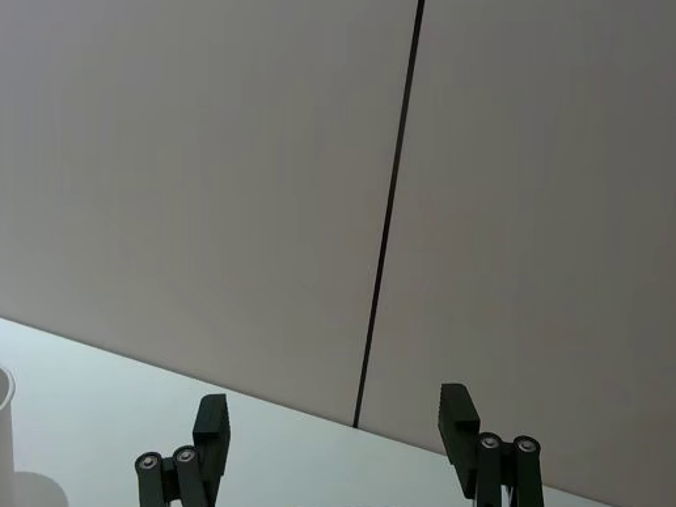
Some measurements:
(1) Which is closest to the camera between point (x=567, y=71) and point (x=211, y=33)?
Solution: Pretty sure it's point (x=567, y=71).
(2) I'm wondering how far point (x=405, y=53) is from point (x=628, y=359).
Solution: Roughly 10.4 inches.
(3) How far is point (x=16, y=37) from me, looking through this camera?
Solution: Roughly 17.3 inches.
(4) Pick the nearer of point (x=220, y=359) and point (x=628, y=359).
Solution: That would be point (x=628, y=359).
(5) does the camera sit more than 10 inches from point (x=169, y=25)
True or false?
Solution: true
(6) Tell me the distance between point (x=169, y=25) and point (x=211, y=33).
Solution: About 1.5 inches apart.
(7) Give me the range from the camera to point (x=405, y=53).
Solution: I'd say 13.6 inches.
